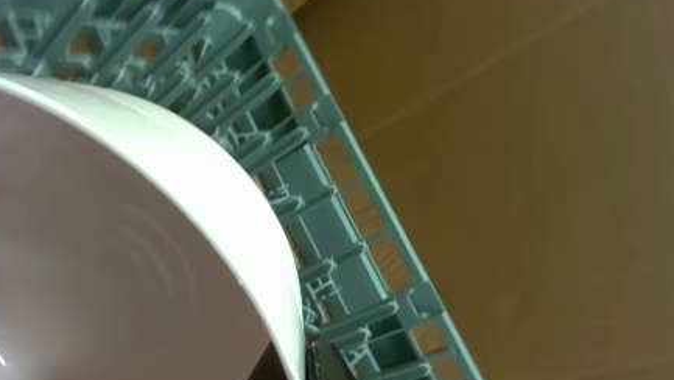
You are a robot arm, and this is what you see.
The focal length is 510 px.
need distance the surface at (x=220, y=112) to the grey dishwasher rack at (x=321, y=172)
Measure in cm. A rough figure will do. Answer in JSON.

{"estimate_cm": 10}

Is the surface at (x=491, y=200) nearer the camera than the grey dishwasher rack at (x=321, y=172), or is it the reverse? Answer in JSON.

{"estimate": "grey dishwasher rack at (x=321, y=172)"}

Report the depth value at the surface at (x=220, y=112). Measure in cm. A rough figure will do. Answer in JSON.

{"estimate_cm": 44}

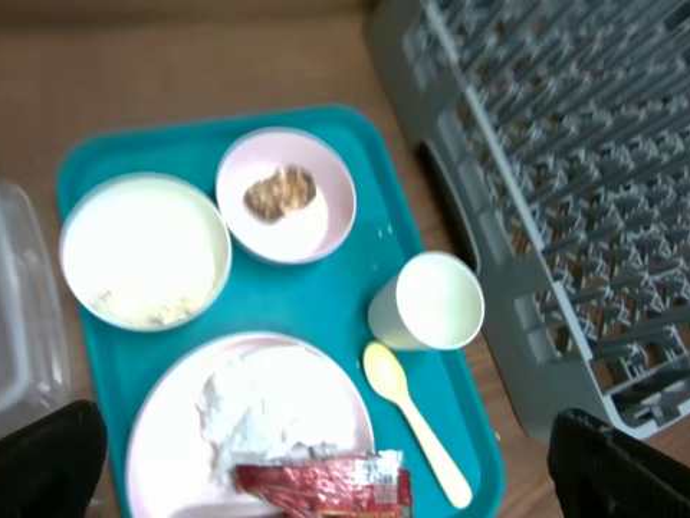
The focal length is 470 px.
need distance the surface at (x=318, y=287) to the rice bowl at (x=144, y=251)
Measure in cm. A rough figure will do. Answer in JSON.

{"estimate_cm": 15}

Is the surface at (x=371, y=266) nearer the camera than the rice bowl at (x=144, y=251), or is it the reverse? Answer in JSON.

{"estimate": "rice bowl at (x=144, y=251)"}

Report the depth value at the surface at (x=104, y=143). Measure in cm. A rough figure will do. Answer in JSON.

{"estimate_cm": 39}

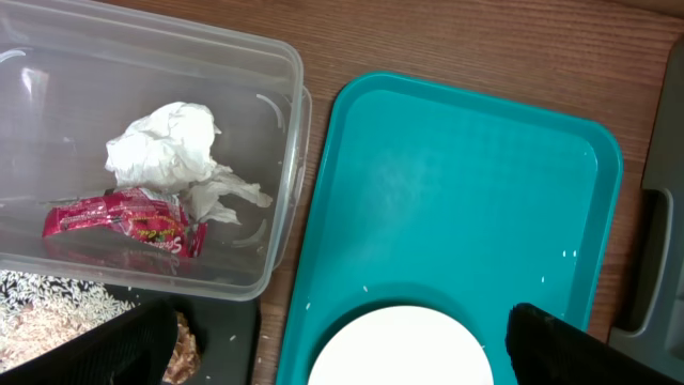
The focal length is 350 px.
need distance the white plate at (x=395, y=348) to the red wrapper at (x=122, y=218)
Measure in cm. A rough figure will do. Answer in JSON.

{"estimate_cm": 28}

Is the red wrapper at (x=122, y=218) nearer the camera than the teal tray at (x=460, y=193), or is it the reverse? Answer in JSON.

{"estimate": "red wrapper"}

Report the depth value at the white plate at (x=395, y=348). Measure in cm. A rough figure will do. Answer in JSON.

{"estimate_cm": 35}

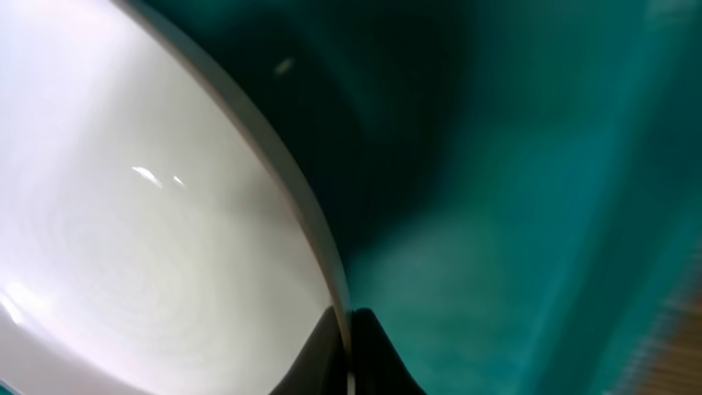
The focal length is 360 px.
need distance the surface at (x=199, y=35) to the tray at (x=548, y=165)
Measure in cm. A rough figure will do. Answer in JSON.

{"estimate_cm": 10}

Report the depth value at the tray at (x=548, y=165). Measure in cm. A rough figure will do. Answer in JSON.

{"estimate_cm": 9}

